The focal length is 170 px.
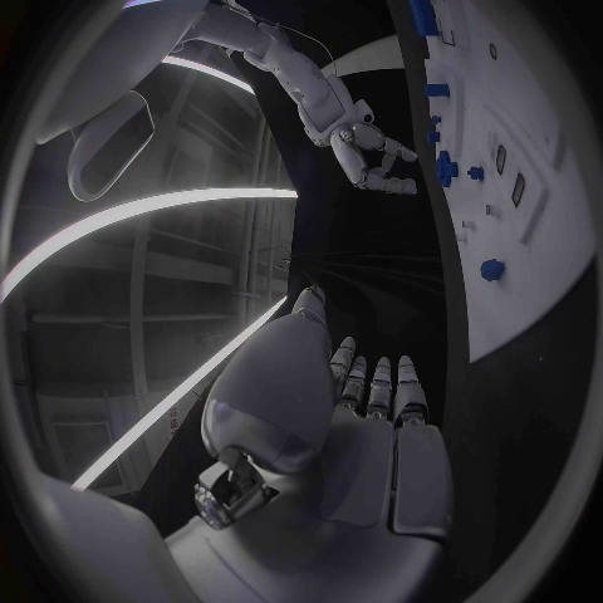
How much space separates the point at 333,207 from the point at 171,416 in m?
2.509

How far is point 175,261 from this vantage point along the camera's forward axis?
64.24 inches

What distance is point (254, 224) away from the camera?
2414mm

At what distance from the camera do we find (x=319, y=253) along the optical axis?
56.09 inches

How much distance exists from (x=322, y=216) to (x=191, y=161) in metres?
1.769

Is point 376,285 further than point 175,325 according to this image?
No

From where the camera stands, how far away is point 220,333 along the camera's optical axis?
2401 mm

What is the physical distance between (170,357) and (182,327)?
353 mm

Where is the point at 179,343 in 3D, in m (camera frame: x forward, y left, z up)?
(1.841, 1.600, -0.421)

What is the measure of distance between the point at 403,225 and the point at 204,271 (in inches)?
85.98

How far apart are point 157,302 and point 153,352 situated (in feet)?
1.582

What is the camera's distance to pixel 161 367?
1.621 metres

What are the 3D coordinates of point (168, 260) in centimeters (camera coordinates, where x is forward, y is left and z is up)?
(156.0, 151.5, 37.5)

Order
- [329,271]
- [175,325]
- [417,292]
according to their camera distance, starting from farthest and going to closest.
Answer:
[175,325]
[329,271]
[417,292]

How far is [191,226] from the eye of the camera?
72.98 inches

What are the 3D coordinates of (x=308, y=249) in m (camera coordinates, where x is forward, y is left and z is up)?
(1.491, -0.035, 0.374)

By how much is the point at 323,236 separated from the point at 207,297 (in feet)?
5.585

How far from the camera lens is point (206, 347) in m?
2.209

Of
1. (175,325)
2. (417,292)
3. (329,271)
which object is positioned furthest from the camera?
(175,325)

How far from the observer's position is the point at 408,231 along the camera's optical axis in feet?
3.386

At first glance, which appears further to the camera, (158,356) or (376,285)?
(158,356)

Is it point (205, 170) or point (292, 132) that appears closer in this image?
point (292, 132)

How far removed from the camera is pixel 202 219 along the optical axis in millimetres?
1974
